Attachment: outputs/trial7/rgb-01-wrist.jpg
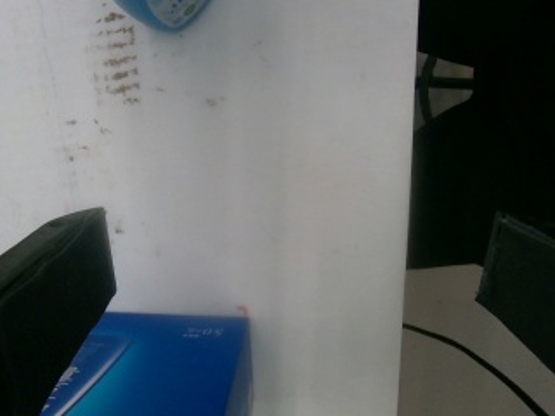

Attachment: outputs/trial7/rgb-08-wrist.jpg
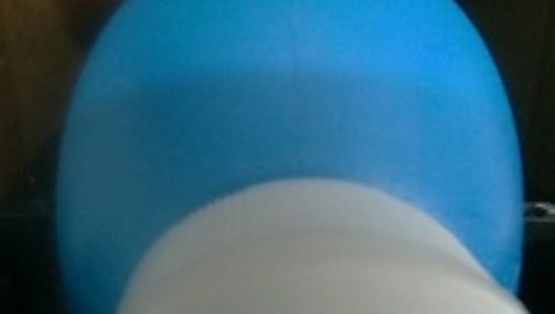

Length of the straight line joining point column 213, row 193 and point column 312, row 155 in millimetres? Estimated: 15mm.
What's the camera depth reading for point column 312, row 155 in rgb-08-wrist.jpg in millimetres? 76mm, roughly.
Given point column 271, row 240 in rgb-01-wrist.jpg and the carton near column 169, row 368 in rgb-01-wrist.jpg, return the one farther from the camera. Point column 271, row 240 in rgb-01-wrist.jpg is the farther one.
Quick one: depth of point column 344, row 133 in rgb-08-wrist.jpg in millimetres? 77mm.
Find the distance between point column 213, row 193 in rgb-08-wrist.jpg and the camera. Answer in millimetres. It's about 75mm away.
